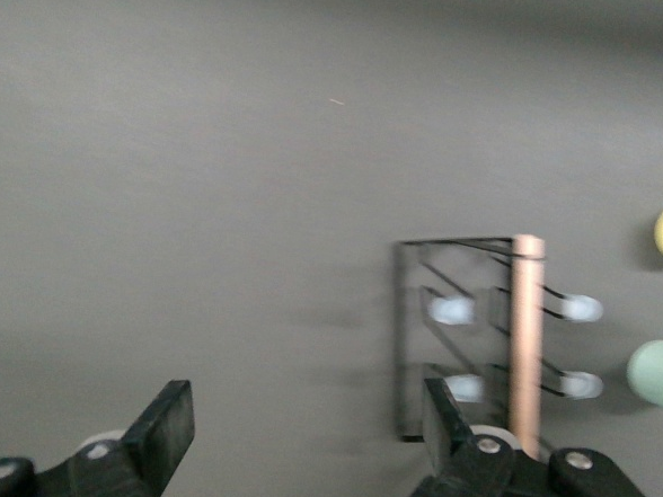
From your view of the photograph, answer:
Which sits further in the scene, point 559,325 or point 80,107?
point 559,325

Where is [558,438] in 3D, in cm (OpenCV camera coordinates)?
(26.9, 22.6, 51.1)

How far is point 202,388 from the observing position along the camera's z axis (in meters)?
0.490

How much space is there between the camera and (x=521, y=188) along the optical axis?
19.45 inches

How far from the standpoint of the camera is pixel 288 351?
0.493 metres

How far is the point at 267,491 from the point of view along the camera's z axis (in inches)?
19.63

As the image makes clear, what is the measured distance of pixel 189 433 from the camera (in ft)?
0.503

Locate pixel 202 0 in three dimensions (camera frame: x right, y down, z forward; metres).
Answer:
(-0.140, -0.269, 0.471)

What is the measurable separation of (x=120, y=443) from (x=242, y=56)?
0.447m

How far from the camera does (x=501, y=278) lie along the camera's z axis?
1.632 feet

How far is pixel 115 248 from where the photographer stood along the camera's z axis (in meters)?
0.479

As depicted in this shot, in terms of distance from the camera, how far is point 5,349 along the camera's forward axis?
0.478m

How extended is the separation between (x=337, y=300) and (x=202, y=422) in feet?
0.672

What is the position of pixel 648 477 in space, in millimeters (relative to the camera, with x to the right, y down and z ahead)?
(380, 274, 517)

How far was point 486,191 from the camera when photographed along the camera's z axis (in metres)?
0.493

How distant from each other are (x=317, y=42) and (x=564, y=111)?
290 millimetres

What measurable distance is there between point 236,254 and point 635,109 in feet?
1.591

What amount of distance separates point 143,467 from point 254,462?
0.424 metres

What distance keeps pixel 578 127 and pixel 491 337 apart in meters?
0.261

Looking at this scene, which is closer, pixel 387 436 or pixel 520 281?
pixel 520 281

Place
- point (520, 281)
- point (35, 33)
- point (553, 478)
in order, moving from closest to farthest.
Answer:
point (553, 478)
point (520, 281)
point (35, 33)

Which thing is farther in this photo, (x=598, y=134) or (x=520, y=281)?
(x=598, y=134)

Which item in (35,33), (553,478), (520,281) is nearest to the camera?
(553,478)
